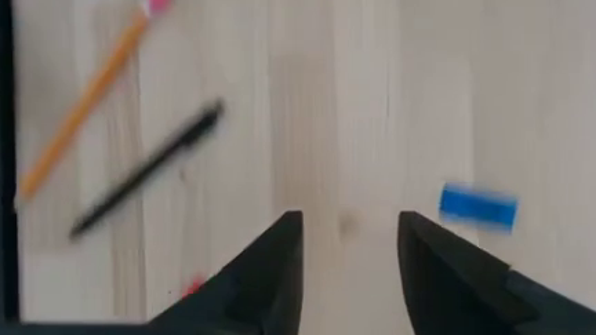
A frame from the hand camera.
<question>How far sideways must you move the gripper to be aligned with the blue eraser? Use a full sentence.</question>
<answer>Seen from the wrist camera, the blue eraser is offset from the fingertips by 11.0 cm right.</answer>
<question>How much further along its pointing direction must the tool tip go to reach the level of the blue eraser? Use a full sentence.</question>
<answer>Along the gripper's pointing direction, the blue eraser lies ahead of the fingertips by 18.4 cm.</answer>
